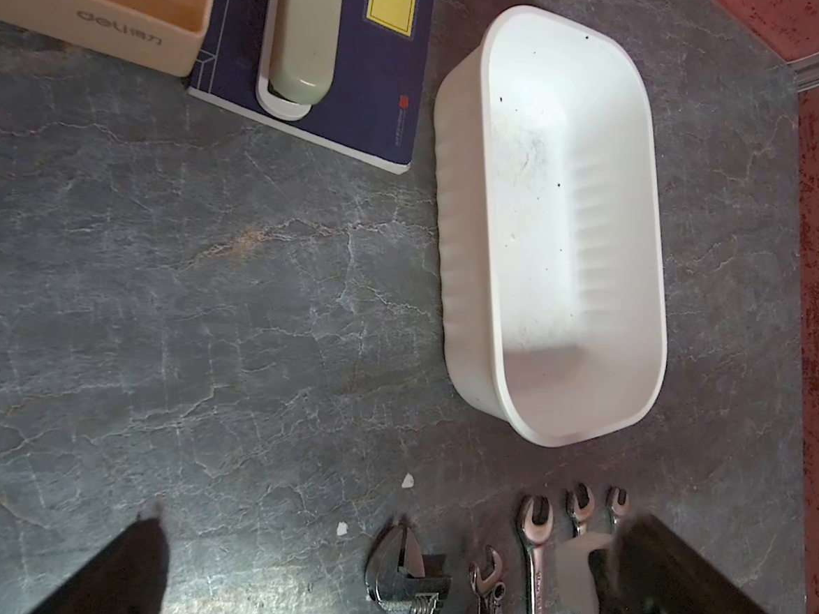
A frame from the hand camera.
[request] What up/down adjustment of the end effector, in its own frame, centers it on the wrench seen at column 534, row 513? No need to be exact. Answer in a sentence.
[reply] Go 219 mm down.
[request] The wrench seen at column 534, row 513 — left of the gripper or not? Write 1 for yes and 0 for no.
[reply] 0
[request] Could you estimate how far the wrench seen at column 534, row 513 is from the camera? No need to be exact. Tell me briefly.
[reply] Looks like 349 mm.
